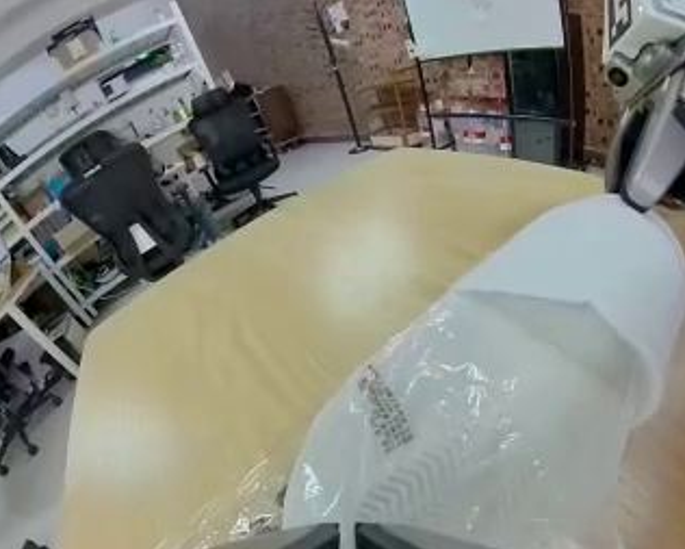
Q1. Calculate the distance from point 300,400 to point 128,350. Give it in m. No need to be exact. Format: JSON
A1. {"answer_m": 0.25}

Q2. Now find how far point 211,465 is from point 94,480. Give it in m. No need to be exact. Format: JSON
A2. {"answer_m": 0.12}

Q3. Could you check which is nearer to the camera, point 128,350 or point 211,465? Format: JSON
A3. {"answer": "point 211,465"}

